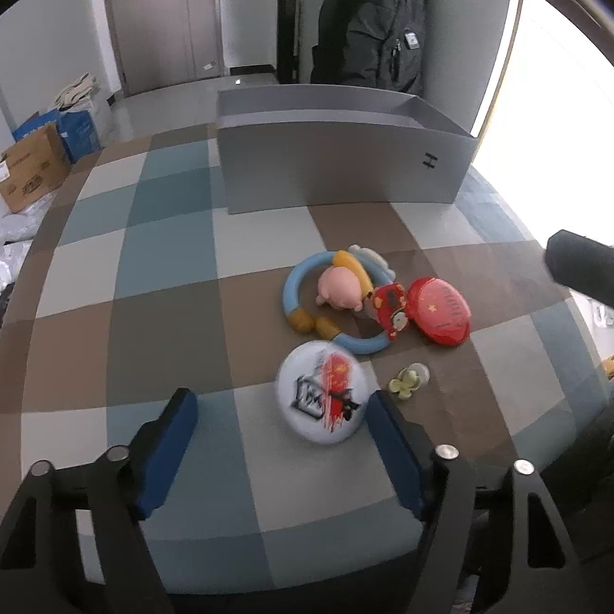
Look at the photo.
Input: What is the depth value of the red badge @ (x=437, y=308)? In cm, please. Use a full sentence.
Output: From where the picture was taken, the red badge @ (x=437, y=308) is about 13.6 cm away.
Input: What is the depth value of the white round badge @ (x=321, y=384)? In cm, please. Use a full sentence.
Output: From where the picture was taken, the white round badge @ (x=321, y=384) is about 11.3 cm away.
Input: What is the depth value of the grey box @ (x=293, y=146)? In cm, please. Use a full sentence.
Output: From where the picture was taken, the grey box @ (x=293, y=146) is about 14.3 cm away.
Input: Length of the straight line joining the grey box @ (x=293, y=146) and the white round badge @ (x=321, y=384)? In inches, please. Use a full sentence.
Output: Measured point to point, the grey box @ (x=293, y=146) and the white round badge @ (x=321, y=384) are 5.1 in apart.
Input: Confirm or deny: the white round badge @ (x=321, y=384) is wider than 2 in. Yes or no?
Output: no
